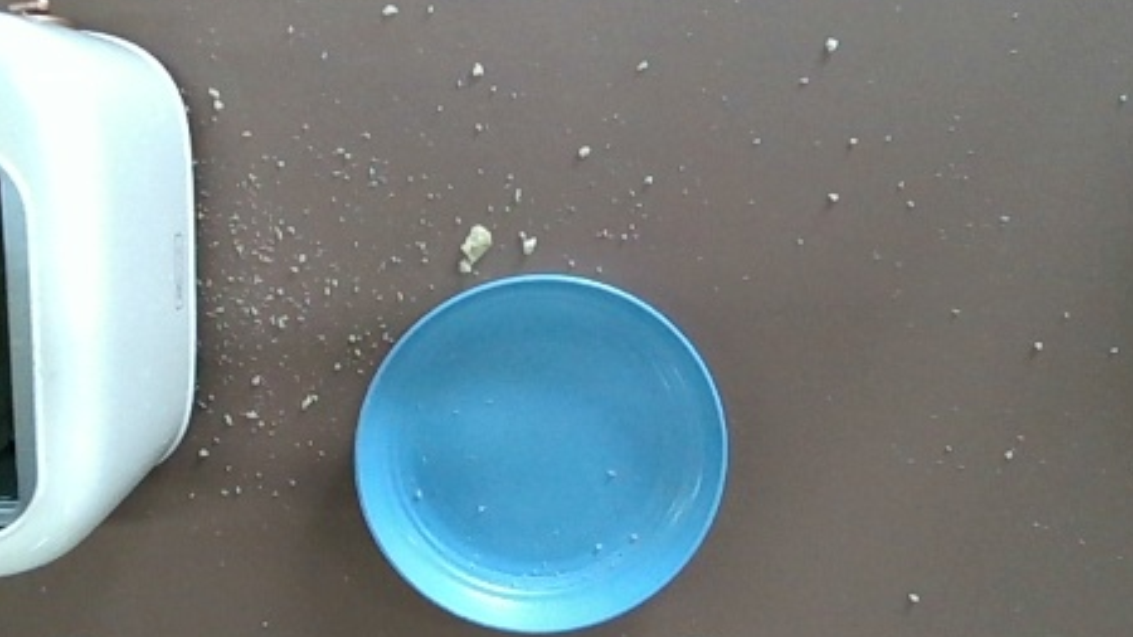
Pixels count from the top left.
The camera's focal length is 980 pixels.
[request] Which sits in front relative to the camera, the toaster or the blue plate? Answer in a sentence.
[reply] Between the blue plate and the toaster, the nearer to the camera turns out to be the toaster.
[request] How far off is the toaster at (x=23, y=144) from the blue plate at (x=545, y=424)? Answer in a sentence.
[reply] As the crow flies, the blue plate at (x=545, y=424) to the toaster at (x=23, y=144) is 30.3 centimeters.
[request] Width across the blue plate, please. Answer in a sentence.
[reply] The blue plate has a width of 19.7 centimeters.
